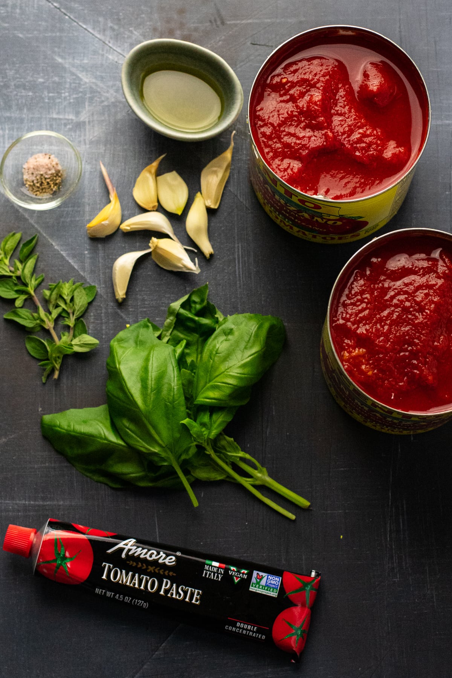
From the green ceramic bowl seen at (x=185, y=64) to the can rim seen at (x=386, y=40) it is 12.8 centimetres.
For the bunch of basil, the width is 14.8 centimetres.
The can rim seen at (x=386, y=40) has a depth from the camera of 46.0 centimetres.
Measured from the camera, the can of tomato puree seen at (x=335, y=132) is 46.0 centimetres away.
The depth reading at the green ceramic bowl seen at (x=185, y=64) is 51.7 centimetres.
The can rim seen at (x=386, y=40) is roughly 10.0 centimetres across.
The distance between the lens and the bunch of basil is 48.8 centimetres.
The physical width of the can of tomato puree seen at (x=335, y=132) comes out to 9.9 centimetres.
